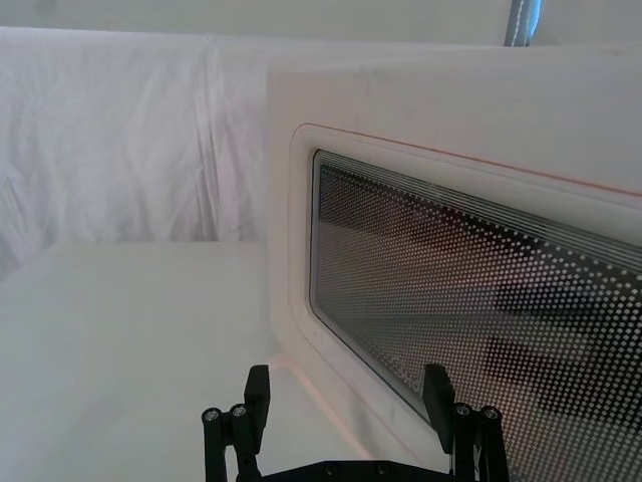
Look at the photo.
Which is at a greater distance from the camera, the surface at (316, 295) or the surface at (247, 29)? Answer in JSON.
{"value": "surface at (247, 29)"}

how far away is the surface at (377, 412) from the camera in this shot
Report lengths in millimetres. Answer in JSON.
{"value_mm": 244}

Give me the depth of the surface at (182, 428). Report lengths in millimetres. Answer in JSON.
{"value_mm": 295}

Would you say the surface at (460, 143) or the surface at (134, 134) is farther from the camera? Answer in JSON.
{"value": "surface at (134, 134)"}

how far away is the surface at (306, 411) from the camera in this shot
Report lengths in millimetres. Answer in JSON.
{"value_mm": 312}

